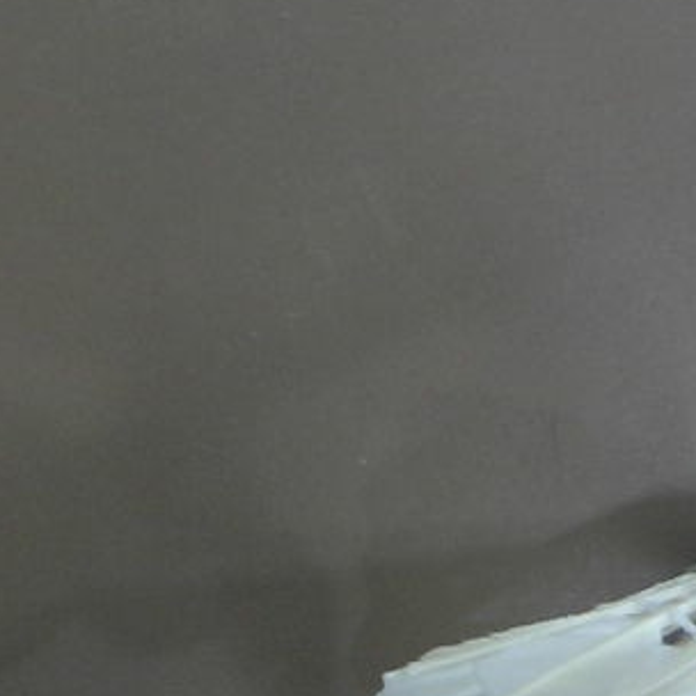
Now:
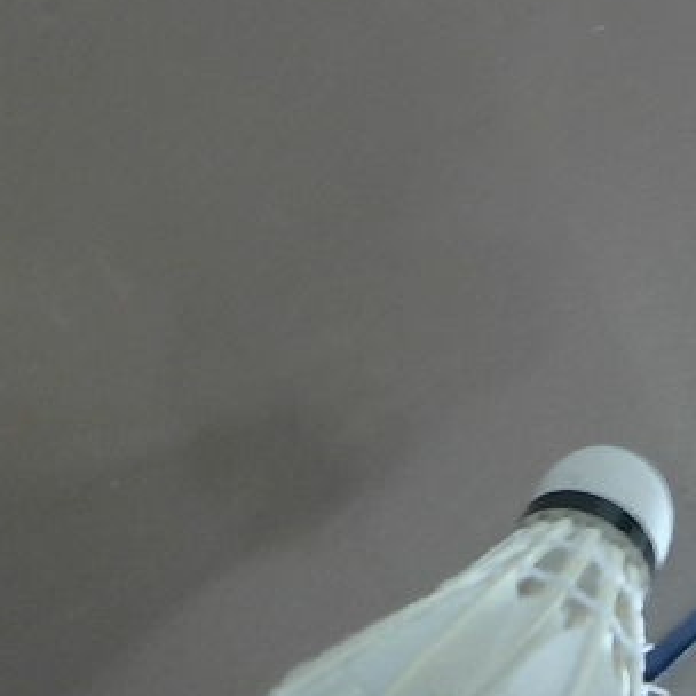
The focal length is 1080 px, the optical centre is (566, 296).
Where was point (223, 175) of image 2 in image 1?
[503, 128]
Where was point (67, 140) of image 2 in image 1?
[347, 66]
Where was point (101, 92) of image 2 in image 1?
[389, 17]
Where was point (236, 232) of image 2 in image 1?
[509, 195]
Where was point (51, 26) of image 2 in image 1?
out of view
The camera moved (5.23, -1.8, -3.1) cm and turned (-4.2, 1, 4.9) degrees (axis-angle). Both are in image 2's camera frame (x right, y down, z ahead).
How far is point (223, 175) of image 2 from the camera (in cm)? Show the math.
In image 1: (503, 128)
Lens distortion: small
Corrected for the turn = (503, 128) rotated by (4.2, -1, -4.9) degrees = (465, 53)
Disparity in x = 465 − 223 = 242 px
Pixels from centre = 465 − 566 = -101 px
Depth = (focal length × move right − pixels from centre × move ahead) ÷ disparity = (1080 × 5.23 − (-101) × (-3.1)) ÷ 242 = (5648.4 − 313.1) ÷ 242 = 5335.3 ÷ 242 = 22.0 cm
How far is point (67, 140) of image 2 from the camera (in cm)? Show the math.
In image 1: (347, 66)
Lens distortion: small
Corrected for the turn = (347, 66) rotated by (4.2, -1, -4.9) degrees = (300, 2)
Disparity in x = 300 − 67 = 233 px
Pixels from centre = 300 − 566 = -266 px
Depth = (focal length × move right − pixels from centre × move ahead) ÷ disparity = (1080 × 5.23 − (-266) × (-3.1)) ÷ 233 = (5648.4 − 824.6) ÷ 233 = 4823.8 ÷ 233 = 20.7 cm
